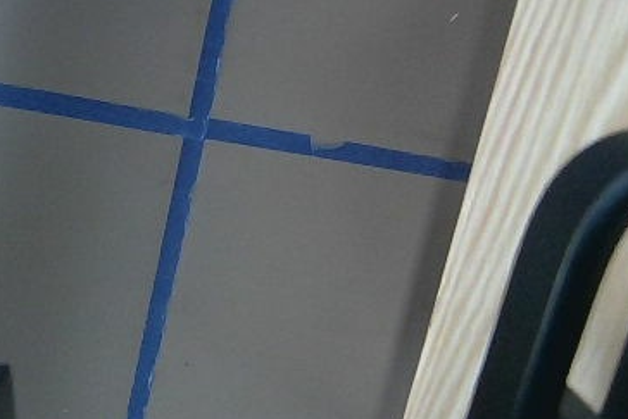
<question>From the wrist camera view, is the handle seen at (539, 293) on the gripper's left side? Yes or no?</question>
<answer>no</answer>
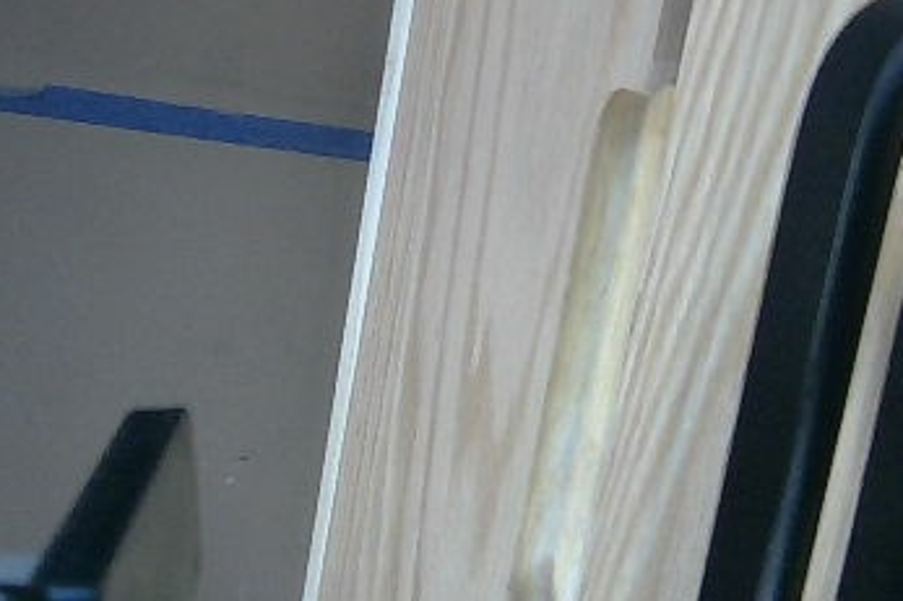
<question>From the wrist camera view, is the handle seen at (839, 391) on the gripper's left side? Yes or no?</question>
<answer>no</answer>
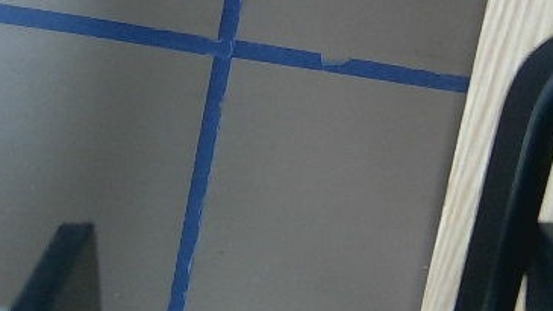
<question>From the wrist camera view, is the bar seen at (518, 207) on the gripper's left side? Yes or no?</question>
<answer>no</answer>
